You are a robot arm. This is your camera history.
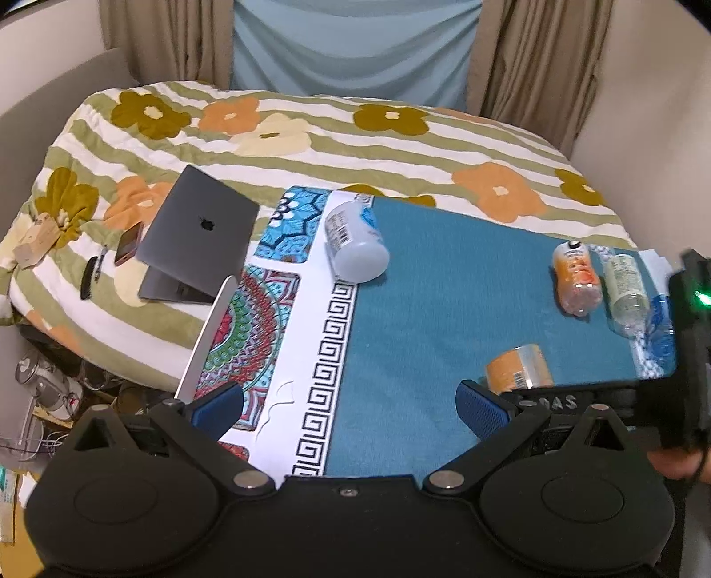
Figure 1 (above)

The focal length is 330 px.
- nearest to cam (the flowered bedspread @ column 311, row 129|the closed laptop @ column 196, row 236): the closed laptop
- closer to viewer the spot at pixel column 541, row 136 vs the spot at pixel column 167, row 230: the spot at pixel column 167, row 230
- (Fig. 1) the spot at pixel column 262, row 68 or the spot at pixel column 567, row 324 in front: the spot at pixel column 567, row 324
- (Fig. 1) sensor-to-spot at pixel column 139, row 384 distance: 69.3 cm
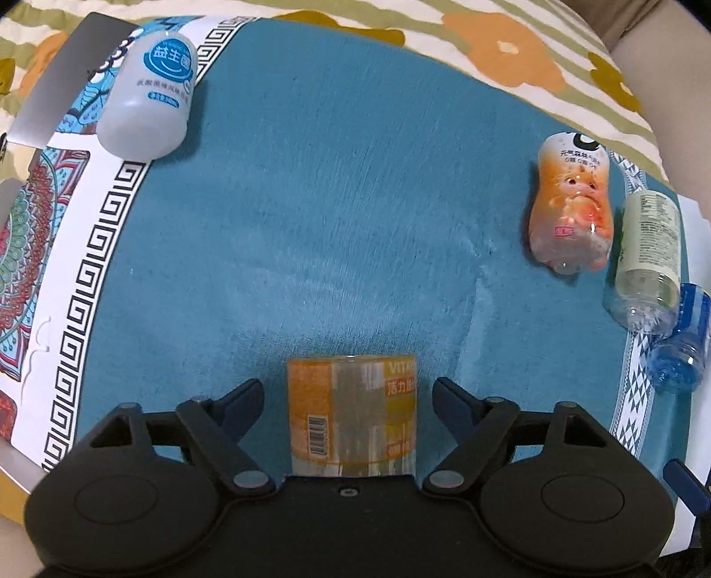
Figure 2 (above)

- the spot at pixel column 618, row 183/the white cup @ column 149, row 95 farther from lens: the spot at pixel column 618, row 183
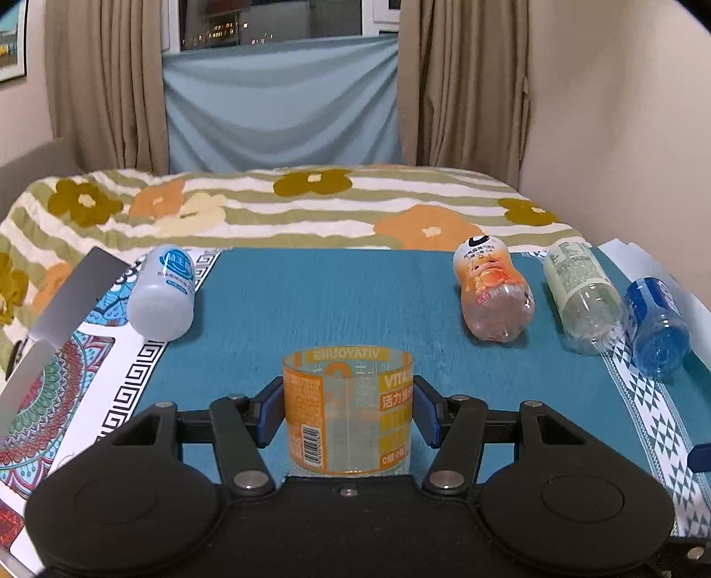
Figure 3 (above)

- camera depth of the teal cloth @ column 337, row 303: 30.5 cm
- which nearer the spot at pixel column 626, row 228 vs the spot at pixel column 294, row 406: the spot at pixel column 294, row 406
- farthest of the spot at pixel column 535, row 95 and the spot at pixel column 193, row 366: the spot at pixel column 535, row 95
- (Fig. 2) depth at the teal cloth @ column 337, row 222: 19.1 cm
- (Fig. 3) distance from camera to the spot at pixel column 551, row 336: 26.2 cm
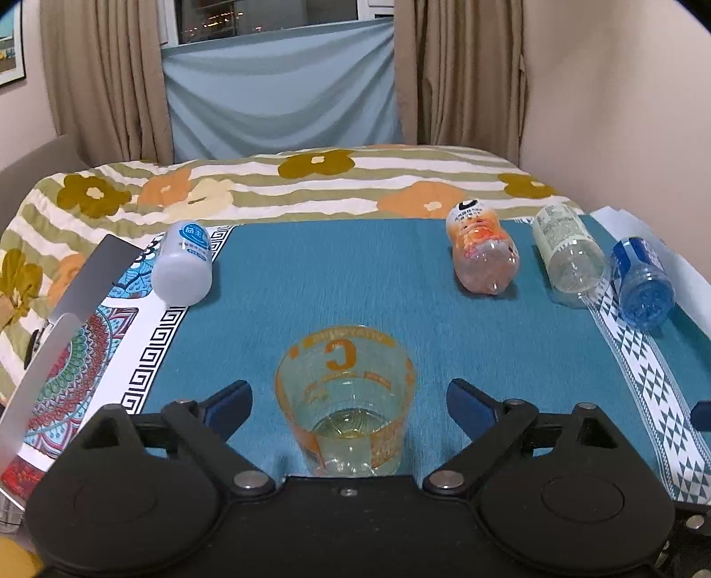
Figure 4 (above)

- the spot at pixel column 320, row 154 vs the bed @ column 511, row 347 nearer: the bed @ column 511, row 347
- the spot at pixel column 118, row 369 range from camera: 24.3 cm
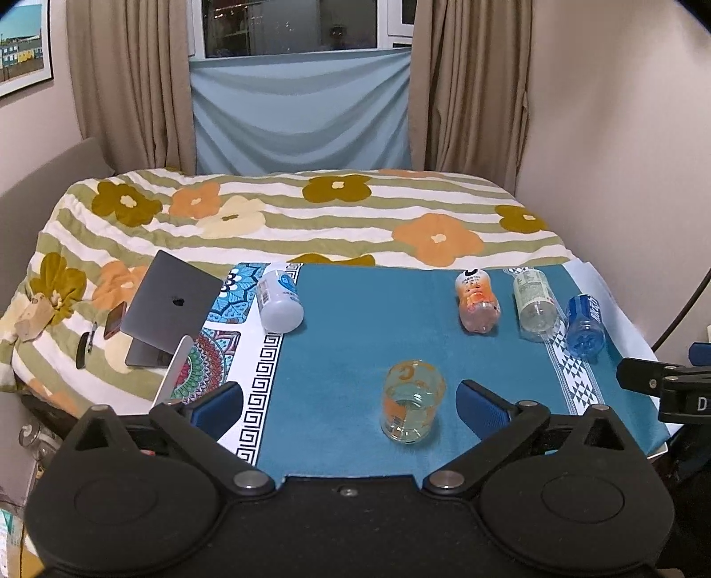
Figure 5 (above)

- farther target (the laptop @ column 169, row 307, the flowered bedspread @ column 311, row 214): the flowered bedspread
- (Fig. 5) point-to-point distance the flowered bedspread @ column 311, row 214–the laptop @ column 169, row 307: 59.9 cm
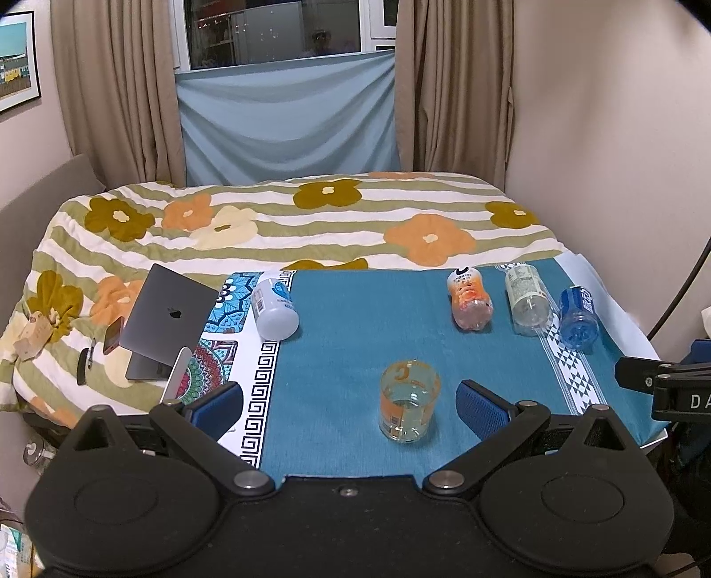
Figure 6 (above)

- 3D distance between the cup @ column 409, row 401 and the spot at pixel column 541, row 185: 132.4 cm
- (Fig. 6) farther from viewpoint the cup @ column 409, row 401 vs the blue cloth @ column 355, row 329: the blue cloth
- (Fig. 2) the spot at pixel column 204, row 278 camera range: 17.8 cm
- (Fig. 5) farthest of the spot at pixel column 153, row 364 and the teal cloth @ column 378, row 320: the spot at pixel column 153, row 364
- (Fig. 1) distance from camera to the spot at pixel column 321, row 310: 35.0 cm
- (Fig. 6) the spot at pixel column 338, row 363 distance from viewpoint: 44.3 cm
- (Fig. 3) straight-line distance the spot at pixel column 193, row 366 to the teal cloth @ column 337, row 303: 14.0 cm
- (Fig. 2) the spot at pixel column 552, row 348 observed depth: 19.9 cm
